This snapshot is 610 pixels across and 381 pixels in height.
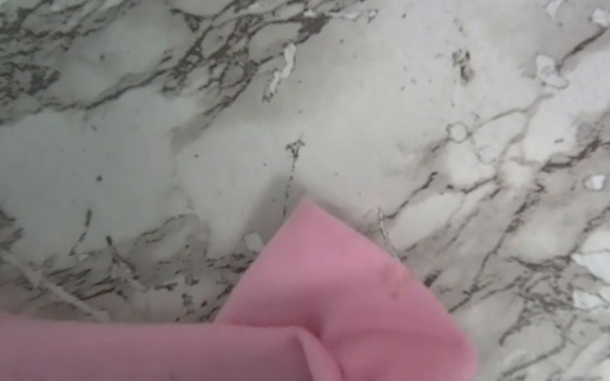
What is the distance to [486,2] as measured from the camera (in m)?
0.099

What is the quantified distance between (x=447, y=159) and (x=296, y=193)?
0.132ft

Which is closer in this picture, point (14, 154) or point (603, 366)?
point (603, 366)

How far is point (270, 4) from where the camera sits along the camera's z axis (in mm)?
109

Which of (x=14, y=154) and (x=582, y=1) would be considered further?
(x=14, y=154)

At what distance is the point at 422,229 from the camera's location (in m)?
0.098

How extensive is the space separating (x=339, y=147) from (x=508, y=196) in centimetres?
4.4

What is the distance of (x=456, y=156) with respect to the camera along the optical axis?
0.098 m

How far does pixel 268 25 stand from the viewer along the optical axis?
10.9cm

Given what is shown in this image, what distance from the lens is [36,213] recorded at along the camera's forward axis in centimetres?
11.8

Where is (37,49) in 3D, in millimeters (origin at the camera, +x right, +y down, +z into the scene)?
(-75, -38, 121)

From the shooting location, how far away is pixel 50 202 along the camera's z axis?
4.62 inches

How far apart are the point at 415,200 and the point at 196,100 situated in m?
0.064

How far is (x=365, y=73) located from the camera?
0.103 m

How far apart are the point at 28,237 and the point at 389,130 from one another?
10.3cm

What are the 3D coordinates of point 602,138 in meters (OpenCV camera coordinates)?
(0.074, -0.012, 0.091)

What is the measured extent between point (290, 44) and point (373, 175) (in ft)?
0.132

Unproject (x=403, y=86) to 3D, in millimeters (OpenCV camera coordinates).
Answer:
(26, -25, 101)

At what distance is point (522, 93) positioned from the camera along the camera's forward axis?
9.5cm

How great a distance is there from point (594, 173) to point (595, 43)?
0.031m
